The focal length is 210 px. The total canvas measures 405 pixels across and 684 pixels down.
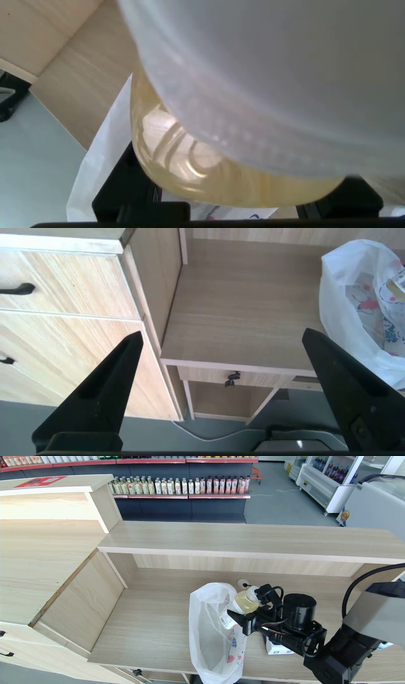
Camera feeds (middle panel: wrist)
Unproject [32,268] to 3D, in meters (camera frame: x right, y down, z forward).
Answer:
(-0.234, -0.106, 0.281)

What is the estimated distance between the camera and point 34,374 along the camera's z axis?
2.126ft

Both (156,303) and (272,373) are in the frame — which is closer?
(156,303)

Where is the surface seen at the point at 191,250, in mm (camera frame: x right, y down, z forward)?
(-34, -297, 645)

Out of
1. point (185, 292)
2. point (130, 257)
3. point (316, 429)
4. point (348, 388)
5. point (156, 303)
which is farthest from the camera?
point (316, 429)

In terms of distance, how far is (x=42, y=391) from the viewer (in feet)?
2.676

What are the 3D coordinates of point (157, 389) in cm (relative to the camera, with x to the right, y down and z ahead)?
(-13.9, 13.4, 63.7)

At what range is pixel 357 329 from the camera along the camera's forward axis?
372mm

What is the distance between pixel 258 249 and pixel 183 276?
0.269 metres

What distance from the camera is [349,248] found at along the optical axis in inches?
18.85

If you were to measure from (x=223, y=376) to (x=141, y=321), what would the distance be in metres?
0.253

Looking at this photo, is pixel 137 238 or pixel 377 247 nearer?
pixel 137 238

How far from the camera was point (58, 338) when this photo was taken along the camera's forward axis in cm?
43.3

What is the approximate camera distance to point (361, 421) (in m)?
0.082

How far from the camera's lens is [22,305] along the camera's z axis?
353 millimetres

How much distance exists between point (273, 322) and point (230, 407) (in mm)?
591

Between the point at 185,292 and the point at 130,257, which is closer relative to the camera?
the point at 130,257

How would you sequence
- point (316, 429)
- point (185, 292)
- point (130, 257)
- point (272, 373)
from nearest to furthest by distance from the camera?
point (130, 257), point (272, 373), point (185, 292), point (316, 429)

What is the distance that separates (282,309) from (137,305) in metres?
0.366

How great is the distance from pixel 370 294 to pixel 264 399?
0.428 m

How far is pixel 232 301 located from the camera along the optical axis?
53.3 cm

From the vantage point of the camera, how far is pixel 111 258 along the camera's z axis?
254 millimetres

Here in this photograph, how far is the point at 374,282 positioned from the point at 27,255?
701 millimetres
